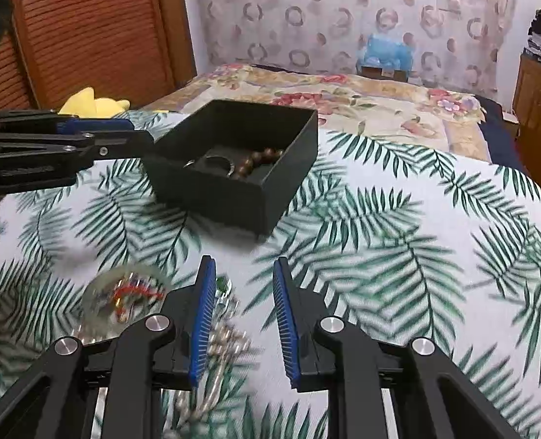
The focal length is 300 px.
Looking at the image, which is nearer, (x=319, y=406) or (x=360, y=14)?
(x=319, y=406)

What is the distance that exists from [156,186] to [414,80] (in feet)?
6.632

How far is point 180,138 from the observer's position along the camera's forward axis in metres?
0.295

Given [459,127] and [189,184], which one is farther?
[459,127]

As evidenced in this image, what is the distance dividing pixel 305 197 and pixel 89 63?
1087 millimetres

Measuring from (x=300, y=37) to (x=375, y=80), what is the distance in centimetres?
91.9

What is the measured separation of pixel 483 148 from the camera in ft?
2.728

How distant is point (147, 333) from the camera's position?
72mm

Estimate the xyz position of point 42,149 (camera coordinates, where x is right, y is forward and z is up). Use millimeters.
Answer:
(-108, 111, 31)

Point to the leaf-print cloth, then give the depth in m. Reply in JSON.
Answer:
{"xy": [416, 253], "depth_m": 0.220}

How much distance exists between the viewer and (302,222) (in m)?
0.257

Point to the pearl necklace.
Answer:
[219, 343]

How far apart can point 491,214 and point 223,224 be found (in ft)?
0.847

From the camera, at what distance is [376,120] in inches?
39.14

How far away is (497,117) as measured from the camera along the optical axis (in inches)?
38.39

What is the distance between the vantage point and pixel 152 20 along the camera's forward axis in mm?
1092

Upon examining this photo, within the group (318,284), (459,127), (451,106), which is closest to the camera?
(318,284)

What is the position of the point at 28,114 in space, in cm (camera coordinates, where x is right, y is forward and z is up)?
(-17.0, 15.3, 7.1)

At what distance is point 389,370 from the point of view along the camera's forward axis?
7.0cm
